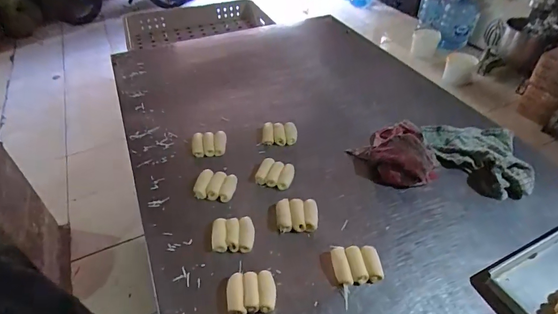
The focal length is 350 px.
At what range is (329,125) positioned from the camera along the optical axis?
39.33 inches

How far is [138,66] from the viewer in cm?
112.6

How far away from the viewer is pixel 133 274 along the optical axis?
170.4 cm

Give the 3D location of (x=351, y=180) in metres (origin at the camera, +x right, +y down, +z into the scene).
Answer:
(0.157, 0.051, 0.755)

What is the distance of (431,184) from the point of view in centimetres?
73.0

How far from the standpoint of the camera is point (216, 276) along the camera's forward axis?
0.60 meters

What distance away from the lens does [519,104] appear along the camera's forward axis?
215.2 cm

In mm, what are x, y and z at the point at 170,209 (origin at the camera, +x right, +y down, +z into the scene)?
(-224, 107, 713)

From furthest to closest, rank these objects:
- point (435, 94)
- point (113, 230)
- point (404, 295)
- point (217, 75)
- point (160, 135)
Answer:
point (113, 230), point (217, 75), point (435, 94), point (160, 135), point (404, 295)

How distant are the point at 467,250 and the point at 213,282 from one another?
1.502 feet

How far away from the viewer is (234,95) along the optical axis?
1.06 m

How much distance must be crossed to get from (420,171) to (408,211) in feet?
0.29

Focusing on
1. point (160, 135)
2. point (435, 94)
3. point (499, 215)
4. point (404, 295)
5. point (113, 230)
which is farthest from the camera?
point (113, 230)

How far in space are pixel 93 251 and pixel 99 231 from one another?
4.13 inches

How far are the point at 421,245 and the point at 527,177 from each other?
0.28 metres

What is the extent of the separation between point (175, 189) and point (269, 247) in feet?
0.84

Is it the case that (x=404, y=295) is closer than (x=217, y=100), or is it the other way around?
(x=404, y=295)

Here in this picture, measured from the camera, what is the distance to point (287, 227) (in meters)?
0.66

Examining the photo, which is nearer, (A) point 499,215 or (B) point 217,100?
(A) point 499,215

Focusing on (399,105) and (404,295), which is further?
(399,105)

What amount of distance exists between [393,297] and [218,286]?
28.9 cm

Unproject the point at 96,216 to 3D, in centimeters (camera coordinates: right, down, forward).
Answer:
(-94.4, 30.8, 179.3)

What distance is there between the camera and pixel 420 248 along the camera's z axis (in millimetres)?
632
